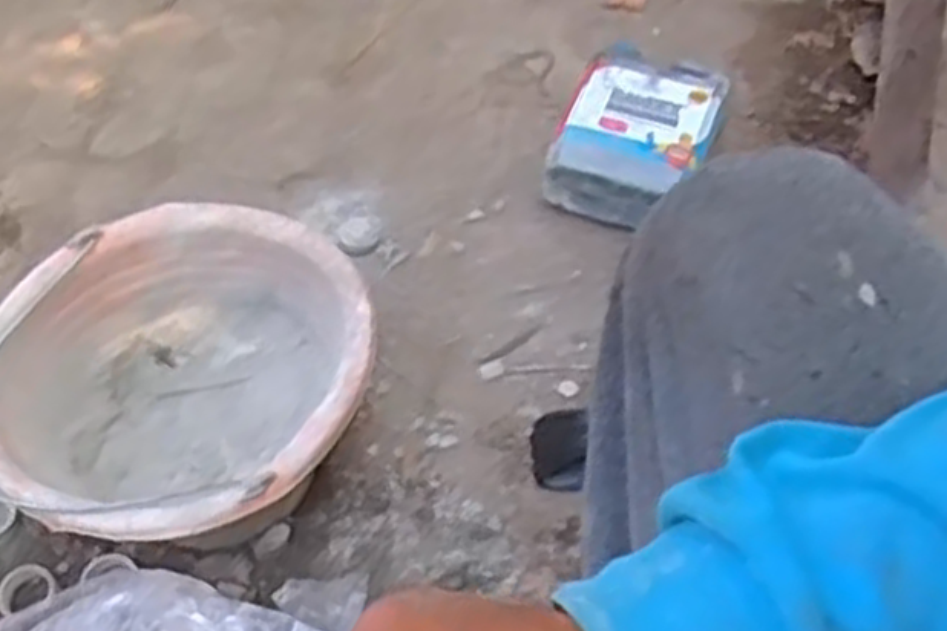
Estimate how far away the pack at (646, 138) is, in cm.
100.0
